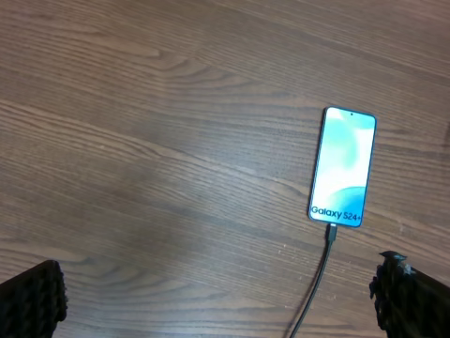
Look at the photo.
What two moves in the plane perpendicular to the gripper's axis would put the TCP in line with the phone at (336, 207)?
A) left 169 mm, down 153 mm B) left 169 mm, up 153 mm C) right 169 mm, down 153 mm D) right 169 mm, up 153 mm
C
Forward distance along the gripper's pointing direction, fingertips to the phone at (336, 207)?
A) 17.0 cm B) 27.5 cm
B
